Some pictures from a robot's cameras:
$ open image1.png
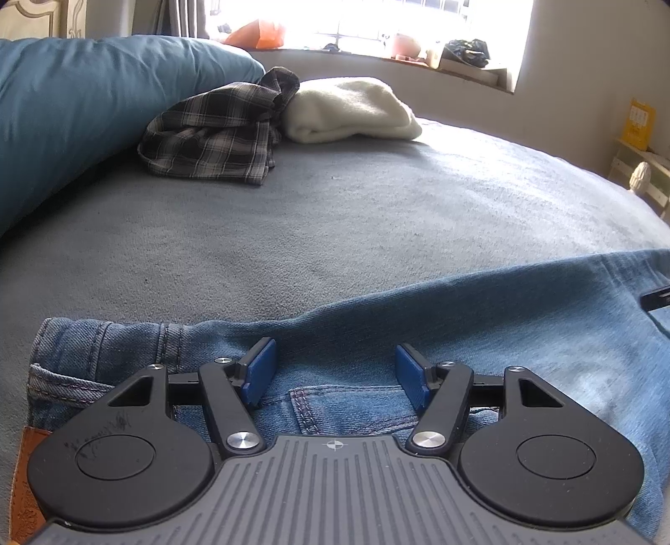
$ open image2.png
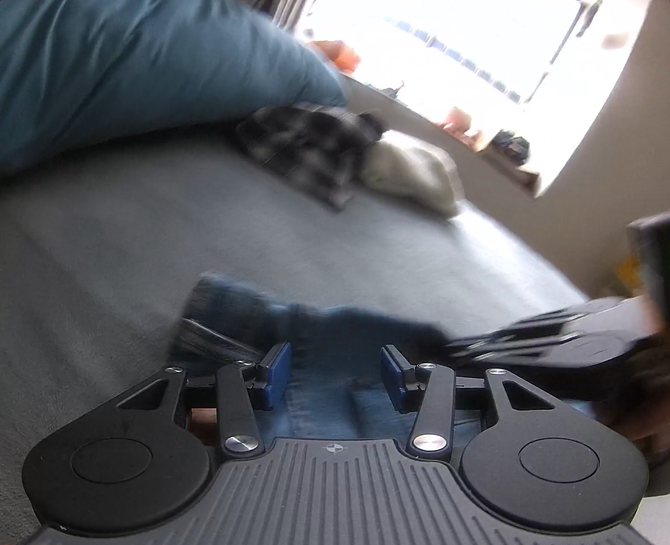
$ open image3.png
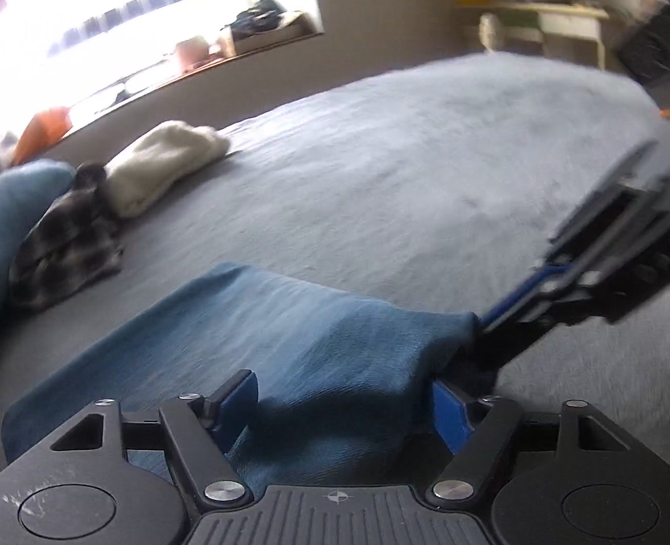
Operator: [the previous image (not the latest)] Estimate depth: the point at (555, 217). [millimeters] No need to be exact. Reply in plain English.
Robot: About 1369 millimetres.
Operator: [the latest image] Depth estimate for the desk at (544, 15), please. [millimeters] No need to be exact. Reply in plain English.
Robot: Roughly 1155 millimetres from the viewpoint.
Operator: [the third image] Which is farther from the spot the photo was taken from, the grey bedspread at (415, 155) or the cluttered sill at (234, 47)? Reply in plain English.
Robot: The cluttered sill sits farther back.
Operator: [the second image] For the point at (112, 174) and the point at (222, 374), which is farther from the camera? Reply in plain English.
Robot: The point at (112, 174) is further away.
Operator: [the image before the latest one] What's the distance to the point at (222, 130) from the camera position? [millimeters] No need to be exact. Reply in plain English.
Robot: I'd estimate 385 millimetres.
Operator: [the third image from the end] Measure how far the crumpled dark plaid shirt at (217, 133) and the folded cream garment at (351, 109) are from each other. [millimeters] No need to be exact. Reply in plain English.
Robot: I'd say 206 millimetres.
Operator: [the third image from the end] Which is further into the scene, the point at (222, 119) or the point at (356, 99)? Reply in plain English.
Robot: Probably the point at (356, 99).
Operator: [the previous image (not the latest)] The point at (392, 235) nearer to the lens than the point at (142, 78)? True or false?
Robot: False
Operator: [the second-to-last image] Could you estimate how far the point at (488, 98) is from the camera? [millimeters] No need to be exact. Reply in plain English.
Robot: Estimated at 1721 millimetres.
